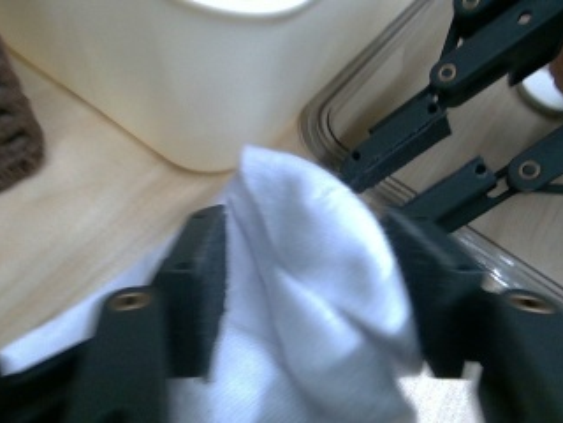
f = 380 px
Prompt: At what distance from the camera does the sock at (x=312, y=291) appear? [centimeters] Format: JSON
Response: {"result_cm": 9.2}

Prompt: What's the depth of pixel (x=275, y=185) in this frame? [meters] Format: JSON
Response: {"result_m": 0.098}

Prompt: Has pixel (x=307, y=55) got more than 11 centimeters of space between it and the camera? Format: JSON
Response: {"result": true}

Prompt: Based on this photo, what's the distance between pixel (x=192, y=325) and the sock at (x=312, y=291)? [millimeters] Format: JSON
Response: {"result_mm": 32}

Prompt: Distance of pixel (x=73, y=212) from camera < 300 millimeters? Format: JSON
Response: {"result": true}

